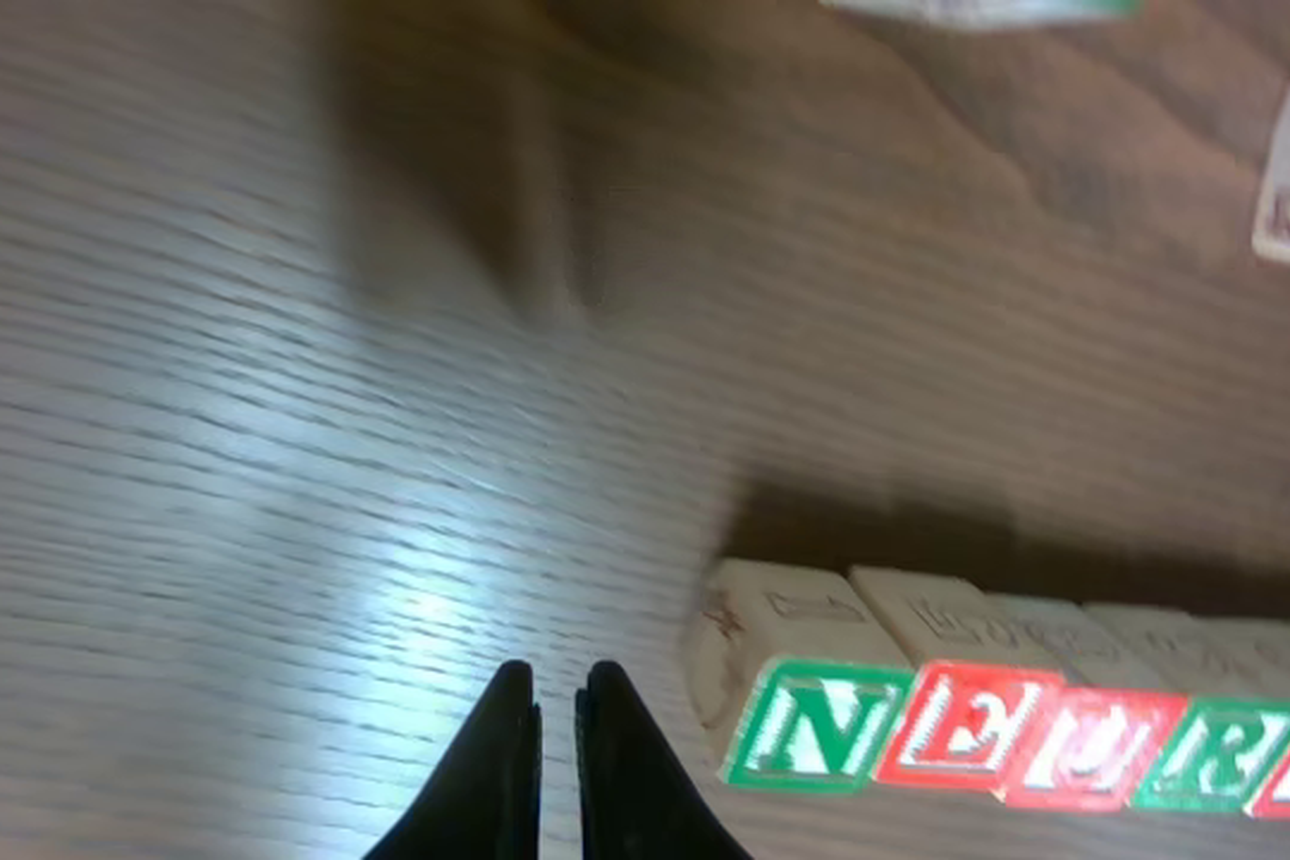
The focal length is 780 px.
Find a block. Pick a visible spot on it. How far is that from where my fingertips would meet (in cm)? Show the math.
Where the fingertips would meet: at (546, 705), depth ≈ 9.5 cm
Block: at (799, 672), depth ≈ 12.8 cm
Ahead = object depth - fingertip depth = 12.8 - 9.5 = 3.3 cm
Right of the fingertips ≈ 4.1 cm
Down from the fingertips ≈ 0.6 cm
Distance = √(ahead² + right² + down²) = √(3.3² + 4.1² + 0.6²) = 5.3 cm
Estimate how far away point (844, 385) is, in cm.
14.5
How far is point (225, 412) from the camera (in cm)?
13.1
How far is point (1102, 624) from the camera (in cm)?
16.4
